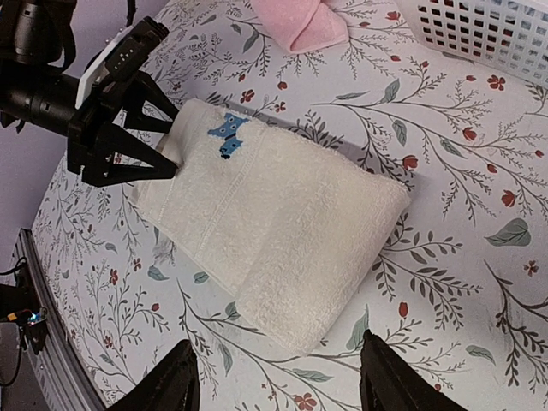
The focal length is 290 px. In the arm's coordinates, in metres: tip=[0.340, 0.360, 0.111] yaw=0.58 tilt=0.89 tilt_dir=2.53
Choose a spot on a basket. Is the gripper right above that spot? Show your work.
Basket: at (499, 34)
Spot straight below the gripper: (343, 330)
Offset right in the picture ≈ 0.148 m
Offset up in the picture ≈ 0.164 m
Picture right, in the arm's axes = (cos(yaw), sin(yaw)) = (cos(0.58), sin(0.58)) = (0.836, 0.548)
Picture up, in the arm's axes = (-sin(yaw), cos(yaw)) = (-0.548, 0.836)
Move = offset right * picture right + offset up * picture up = 0.148 * (0.836, 0.548) + 0.164 * (-0.548, 0.836) = (0.034, 0.218) m
Goal = tip + move = (0.340, 0.360) + (0.034, 0.218) = (0.374, 0.578) m
Length of the move = sqrt(0.034^2 + 0.218^2) = 0.221 m
Lined up (within 0.02 m)? 0.221 >= 0.02, so no
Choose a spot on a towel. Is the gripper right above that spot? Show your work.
Towel: at (278, 216)
Spot straight below the gripper: (343, 330)
Offset right in the picture ≈ -0.036 m
Offset up in the picture ≈ 0.081 m
Picture right, in the arm's axes = (cos(yaw), sin(yaw)) = (cos(0.58), sin(0.58)) = (0.836, 0.548)
Picture up, in the arm's axes = (-sin(yaw), cos(yaw)) = (-0.548, 0.836)
Move = offset right * picture right + offset up * picture up = -0.036 * (0.836, 0.548) + 0.081 * (-0.548, 0.836) = (-0.074, 0.048) m
Goal = tip + move = (0.340, 0.360) + (-0.074, 0.048) = (0.266, 0.408) m
Length of the move = sqrt((-0.074)^2 + 0.048^2) = 0.088 m
Lined up (within 0.02 m)? 0.088 >= 0.02, so no
